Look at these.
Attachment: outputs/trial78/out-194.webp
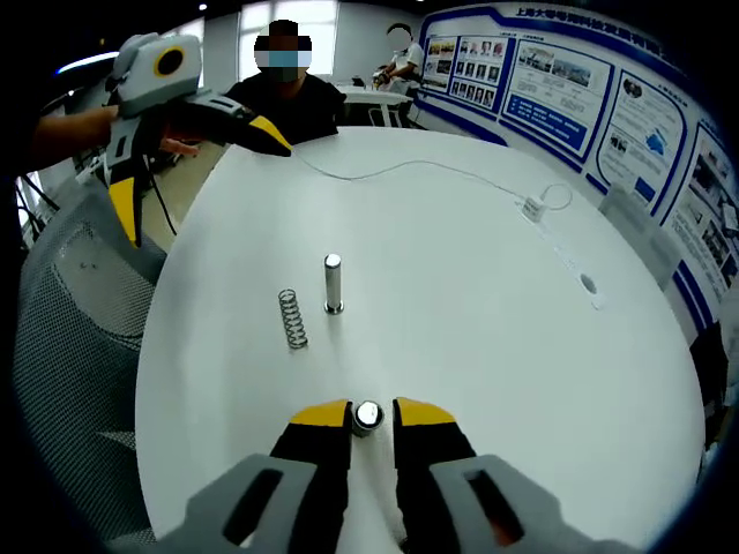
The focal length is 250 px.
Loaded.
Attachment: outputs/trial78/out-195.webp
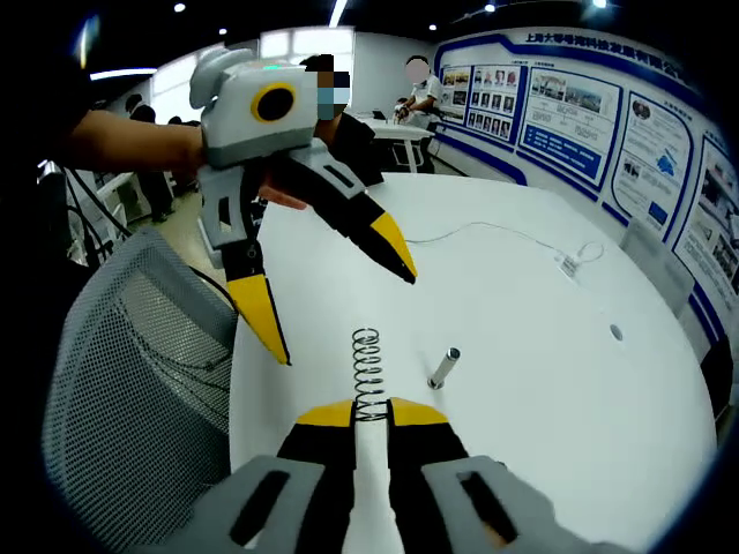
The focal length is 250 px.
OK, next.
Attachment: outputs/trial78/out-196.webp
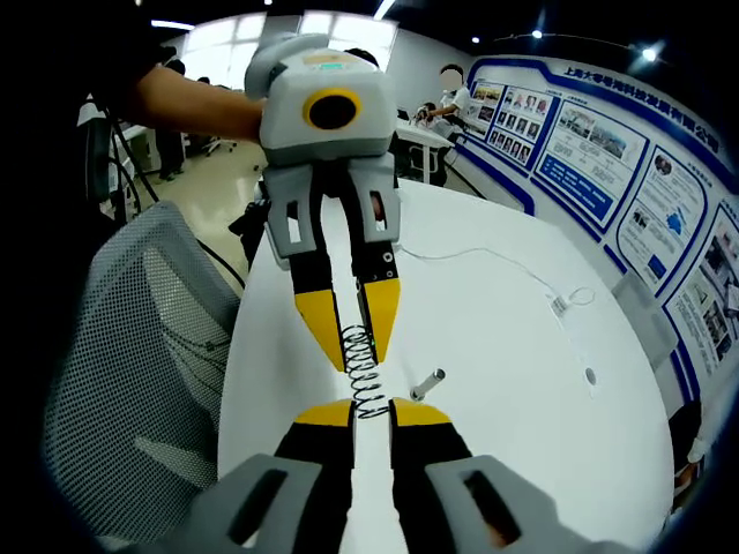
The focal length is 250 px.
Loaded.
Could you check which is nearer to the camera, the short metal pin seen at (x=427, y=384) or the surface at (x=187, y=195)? The short metal pin seen at (x=427, y=384)
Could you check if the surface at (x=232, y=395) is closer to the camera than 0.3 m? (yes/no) Yes
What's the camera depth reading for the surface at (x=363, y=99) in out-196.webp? 0.092 m
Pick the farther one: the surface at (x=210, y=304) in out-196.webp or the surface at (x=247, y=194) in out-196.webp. The surface at (x=247, y=194) in out-196.webp
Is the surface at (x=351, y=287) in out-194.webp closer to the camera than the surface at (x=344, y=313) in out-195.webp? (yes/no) Yes
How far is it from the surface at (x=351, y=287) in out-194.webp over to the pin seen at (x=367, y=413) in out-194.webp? 0.138 m
